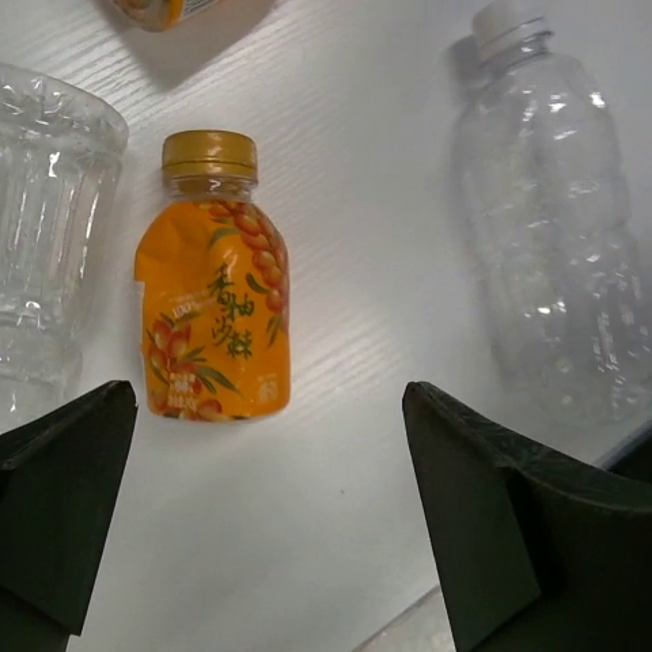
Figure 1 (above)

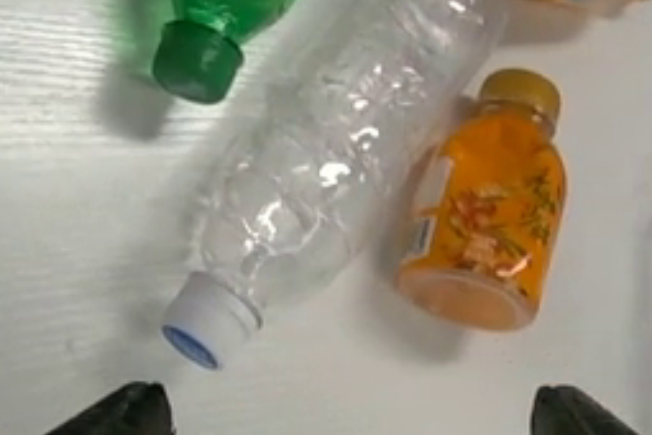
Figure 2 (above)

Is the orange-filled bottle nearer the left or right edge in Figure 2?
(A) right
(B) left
A
